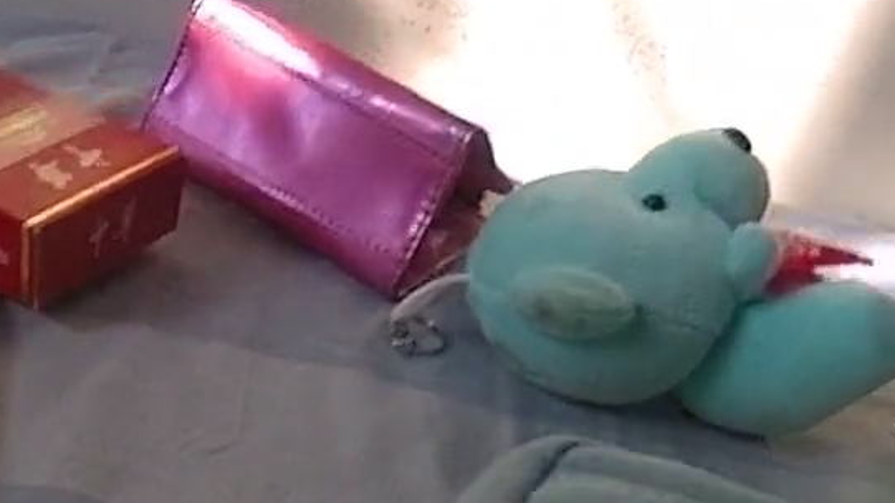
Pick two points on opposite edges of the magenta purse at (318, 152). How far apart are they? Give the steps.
Actual size ≈ 5.1 cm
Endpoints: (276, 229), (368, 64)
Size in the image = sqrt((368 - 276)^2 + (229 - 64)^2) = 189 px
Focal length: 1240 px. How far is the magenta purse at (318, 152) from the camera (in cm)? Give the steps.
Depth = focal length * actual size / size in the image = 1240 * 5.1 / 189 = 33.5 cm
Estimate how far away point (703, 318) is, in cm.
29.6
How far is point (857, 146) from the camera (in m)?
0.488
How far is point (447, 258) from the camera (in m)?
0.338
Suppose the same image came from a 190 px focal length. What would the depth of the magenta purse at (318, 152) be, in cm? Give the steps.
Depth = focal length * actual size / size in the image = 190 * 5.1 / 189 = 5.1 cm
